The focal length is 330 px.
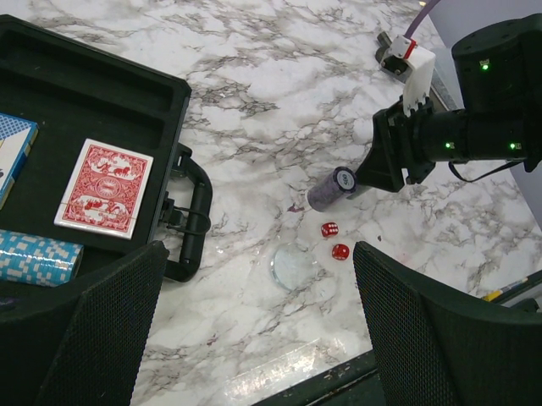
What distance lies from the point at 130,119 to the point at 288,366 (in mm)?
335

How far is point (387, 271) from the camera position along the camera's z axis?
106 millimetres

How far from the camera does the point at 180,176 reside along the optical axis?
37.9cm

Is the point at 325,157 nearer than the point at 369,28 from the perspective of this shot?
Yes

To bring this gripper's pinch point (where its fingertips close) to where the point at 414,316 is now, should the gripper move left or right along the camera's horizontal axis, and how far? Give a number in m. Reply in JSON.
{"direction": "right", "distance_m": 0.043}

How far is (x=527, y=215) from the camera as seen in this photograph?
707 millimetres

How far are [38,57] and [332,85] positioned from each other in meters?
0.44

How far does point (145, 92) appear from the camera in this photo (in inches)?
15.81

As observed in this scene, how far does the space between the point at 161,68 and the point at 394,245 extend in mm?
433

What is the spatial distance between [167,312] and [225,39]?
0.42 m

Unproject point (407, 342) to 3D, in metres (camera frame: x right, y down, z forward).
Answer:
(0.037, 0.037, 0.090)

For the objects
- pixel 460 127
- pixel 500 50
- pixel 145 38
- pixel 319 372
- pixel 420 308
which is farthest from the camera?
pixel 145 38

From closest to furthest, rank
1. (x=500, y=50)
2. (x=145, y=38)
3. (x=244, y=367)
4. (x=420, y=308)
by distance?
(x=420, y=308) → (x=500, y=50) → (x=244, y=367) → (x=145, y=38)

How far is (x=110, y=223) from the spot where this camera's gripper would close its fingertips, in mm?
212

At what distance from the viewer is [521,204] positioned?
0.71 m

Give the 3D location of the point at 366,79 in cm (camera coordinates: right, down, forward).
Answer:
(18.1, -25.1, 64.6)

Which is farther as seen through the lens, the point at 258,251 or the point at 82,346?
the point at 258,251

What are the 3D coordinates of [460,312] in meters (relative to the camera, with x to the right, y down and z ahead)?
(0.040, 0.023, 0.071)

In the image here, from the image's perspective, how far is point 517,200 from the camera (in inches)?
28.10

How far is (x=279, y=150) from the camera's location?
49.4 centimetres

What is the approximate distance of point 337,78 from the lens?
24.06 inches

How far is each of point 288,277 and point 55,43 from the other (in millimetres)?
374

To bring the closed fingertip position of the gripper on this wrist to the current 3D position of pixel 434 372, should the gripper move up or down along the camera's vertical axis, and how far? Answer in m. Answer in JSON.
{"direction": "down", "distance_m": 0.019}

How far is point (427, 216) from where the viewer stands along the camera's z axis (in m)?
0.57

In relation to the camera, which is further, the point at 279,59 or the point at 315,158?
the point at 279,59

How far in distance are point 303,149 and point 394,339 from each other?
1.423ft

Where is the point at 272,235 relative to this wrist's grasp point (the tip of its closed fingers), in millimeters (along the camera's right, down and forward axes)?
(5, 19, 288)
